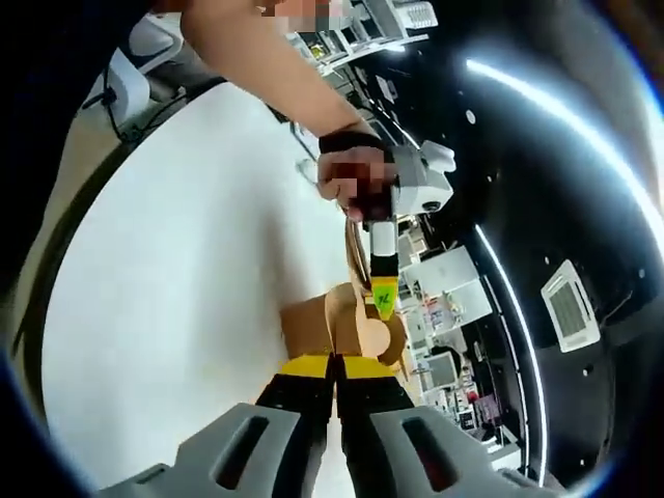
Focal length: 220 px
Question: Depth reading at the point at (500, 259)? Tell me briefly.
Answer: Somewhere near 3054mm.

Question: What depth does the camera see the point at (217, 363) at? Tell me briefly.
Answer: Somewhere near 118mm.

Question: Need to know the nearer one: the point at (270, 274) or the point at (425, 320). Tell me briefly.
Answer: the point at (270, 274)

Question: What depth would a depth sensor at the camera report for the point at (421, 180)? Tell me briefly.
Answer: Roughly 211mm from the viewpoint.

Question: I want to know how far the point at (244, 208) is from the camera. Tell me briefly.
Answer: Estimated at 217mm.

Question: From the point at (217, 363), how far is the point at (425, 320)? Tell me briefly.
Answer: roughly 3724mm

